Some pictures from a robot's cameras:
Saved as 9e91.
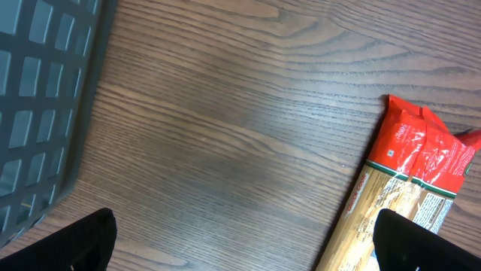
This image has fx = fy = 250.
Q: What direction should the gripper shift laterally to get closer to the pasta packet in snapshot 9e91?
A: right
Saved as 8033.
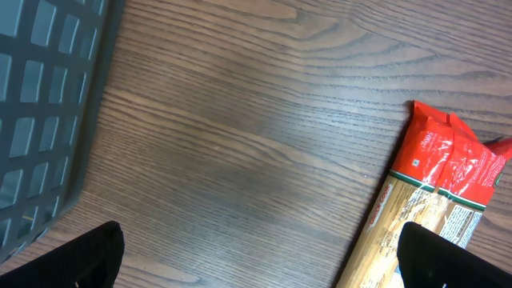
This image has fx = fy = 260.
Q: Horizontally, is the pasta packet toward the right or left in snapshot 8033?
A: right
